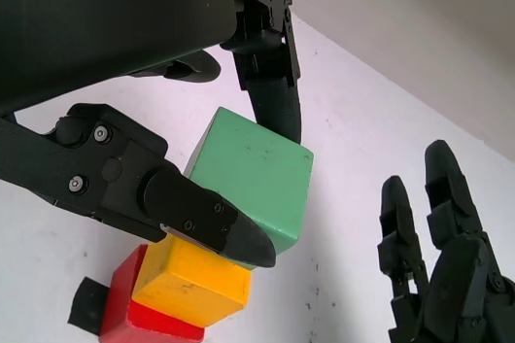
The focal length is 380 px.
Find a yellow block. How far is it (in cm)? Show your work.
Position in the image: (186, 282)
Endpoints: (143, 264), (245, 306)
Span in the image = sqrt((245 - 143)**2 + (306 - 264)**2) = 110 px
True span ~ 5.5 cm
Depth = focal length * true span / span in the image = 380 * 5.5 / 110 = 19.0 cm
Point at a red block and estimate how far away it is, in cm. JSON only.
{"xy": [136, 328], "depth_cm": 19.5}
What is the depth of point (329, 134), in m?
0.433
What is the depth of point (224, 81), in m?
0.404
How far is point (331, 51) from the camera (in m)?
0.525
